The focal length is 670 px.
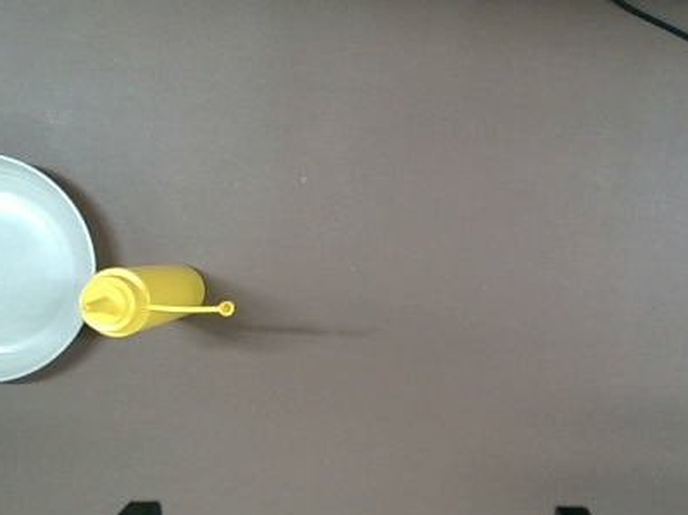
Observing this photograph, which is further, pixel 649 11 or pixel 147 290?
pixel 649 11

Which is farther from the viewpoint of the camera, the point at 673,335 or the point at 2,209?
the point at 2,209

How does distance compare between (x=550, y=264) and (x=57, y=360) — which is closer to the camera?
(x=550, y=264)

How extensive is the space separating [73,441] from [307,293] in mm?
253

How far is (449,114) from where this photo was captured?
0.59 metres

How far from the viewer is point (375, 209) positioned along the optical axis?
595mm

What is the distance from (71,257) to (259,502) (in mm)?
275

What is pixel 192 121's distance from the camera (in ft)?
1.99

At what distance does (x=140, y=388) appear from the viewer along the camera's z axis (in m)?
0.62

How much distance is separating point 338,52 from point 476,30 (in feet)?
0.40

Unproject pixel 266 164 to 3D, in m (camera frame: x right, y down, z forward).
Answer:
(-0.067, -0.082, 0.602)

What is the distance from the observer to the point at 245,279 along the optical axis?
1.986ft

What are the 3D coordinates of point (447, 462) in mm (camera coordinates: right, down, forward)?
(94, 187, 594)

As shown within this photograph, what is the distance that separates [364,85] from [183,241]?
21.2 centimetres

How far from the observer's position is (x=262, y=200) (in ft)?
1.98

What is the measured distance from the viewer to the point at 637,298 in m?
0.58

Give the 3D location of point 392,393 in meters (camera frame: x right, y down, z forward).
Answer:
(0.044, 0.123, 0.597)

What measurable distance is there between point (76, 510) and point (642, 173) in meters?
0.60

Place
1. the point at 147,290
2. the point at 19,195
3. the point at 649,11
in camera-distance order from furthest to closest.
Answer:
the point at 19,195 > the point at 649,11 > the point at 147,290

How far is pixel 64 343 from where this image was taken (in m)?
0.59

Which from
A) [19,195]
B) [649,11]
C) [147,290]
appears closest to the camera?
[147,290]

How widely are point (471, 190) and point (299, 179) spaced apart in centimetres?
15.3

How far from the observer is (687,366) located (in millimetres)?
576
